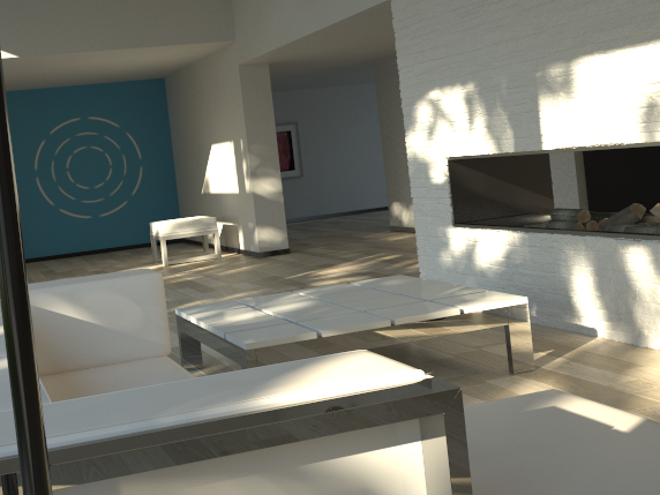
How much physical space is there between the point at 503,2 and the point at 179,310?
224 cm

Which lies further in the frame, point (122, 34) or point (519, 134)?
point (122, 34)

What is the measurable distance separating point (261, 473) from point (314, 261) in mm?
8005

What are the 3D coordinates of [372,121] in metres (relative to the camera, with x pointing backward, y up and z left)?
(-15.60, 1.92, -0.64)

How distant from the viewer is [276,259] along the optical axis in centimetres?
1004

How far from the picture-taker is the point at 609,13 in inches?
176

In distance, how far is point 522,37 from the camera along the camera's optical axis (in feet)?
16.7

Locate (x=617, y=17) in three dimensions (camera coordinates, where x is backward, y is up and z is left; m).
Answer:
(-4.41, 0.98, -1.22)

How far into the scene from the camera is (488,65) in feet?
17.8

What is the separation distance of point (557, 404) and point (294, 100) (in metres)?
13.1

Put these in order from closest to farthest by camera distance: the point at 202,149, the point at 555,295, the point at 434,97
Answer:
the point at 555,295
the point at 434,97
the point at 202,149

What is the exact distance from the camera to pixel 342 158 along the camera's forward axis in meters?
15.5

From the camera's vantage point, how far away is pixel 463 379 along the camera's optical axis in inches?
170

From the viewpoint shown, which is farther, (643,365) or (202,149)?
(202,149)

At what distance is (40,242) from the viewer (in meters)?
12.9

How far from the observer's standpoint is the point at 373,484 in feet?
5.01

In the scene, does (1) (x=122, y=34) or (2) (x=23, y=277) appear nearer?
(2) (x=23, y=277)

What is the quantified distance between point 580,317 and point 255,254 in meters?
5.77

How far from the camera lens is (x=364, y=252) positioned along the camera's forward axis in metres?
9.83

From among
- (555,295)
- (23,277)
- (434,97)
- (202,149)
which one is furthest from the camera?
(202,149)

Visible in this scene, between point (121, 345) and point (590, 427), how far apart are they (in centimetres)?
171

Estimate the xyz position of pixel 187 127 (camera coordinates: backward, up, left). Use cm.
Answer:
(-1249, 148, 176)

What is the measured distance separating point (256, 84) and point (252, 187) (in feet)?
3.41
